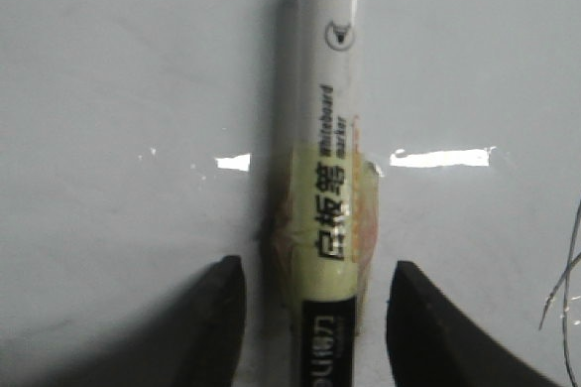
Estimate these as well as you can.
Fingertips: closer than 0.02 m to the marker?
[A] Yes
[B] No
B
